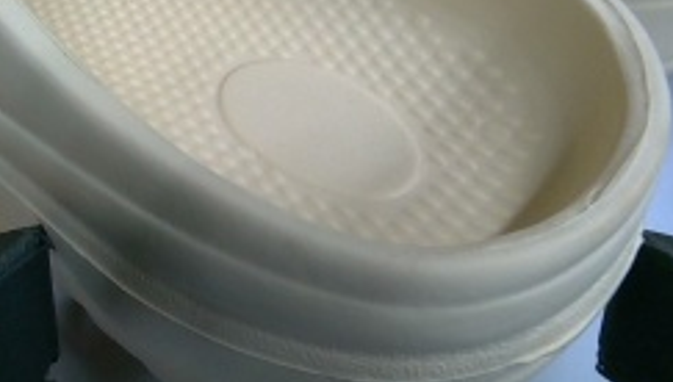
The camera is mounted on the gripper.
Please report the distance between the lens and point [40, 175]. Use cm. It's about 8.0 cm away.
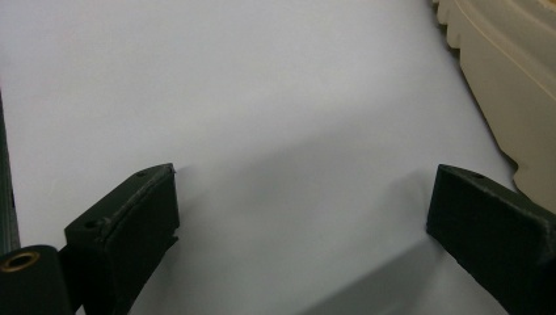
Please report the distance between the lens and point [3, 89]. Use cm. It's about 13.6 cm away.
